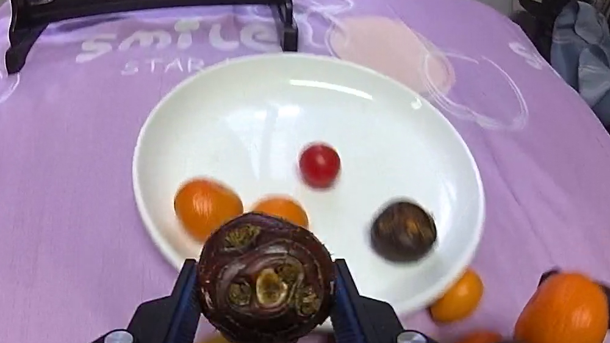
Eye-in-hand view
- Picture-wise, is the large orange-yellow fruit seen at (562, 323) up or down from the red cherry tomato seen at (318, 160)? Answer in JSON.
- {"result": "down"}
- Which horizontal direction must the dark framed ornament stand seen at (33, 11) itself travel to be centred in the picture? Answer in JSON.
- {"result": "right"}
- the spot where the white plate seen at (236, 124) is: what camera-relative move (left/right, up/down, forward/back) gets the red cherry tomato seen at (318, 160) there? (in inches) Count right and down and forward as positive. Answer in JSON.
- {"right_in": -2.4, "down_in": -1.3, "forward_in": 2.0}
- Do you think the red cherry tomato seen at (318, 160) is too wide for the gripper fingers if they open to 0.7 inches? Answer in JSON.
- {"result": true}
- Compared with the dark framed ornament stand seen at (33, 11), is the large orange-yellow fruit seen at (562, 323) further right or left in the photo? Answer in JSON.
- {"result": "right"}
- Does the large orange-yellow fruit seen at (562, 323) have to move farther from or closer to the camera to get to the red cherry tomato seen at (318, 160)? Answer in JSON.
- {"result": "farther"}
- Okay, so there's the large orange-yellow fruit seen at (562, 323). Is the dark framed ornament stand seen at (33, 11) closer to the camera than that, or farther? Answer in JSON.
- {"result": "farther"}
